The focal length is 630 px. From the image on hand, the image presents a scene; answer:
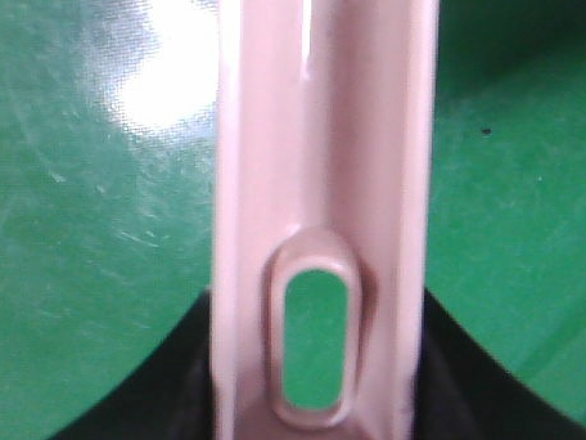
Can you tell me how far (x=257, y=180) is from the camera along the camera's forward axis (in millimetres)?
105

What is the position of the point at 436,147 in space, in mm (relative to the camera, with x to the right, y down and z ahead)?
(43, -22, 189)

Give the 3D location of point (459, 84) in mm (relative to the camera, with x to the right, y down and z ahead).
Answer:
(48, -39, 178)

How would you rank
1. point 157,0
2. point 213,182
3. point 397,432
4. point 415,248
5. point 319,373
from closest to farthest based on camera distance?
point 397,432
point 415,248
point 157,0
point 213,182
point 319,373

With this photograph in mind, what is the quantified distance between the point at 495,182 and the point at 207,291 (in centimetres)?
11.7

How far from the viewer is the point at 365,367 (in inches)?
3.52

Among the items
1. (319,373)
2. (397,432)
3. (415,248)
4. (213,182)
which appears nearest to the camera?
(397,432)

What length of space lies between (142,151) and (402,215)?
0.413 ft

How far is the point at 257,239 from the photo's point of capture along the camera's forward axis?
10.5 centimetres

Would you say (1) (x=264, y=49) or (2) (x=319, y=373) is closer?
(1) (x=264, y=49)

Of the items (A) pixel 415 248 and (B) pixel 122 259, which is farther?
(B) pixel 122 259

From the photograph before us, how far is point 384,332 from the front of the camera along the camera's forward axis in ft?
0.324

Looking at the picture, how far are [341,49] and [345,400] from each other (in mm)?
61

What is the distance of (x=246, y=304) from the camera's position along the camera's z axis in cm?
9.9

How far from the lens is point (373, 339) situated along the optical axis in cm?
10.5

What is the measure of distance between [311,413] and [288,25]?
6.5cm

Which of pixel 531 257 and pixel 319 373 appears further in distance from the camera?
pixel 319 373

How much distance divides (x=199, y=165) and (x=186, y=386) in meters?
0.128

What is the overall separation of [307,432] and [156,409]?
0.030 m

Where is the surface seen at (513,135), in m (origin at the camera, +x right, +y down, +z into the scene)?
(0.065, -0.025, 0.185)

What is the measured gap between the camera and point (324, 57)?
4.41 inches

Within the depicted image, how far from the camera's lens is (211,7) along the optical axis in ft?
0.573

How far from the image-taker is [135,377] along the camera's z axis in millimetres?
87
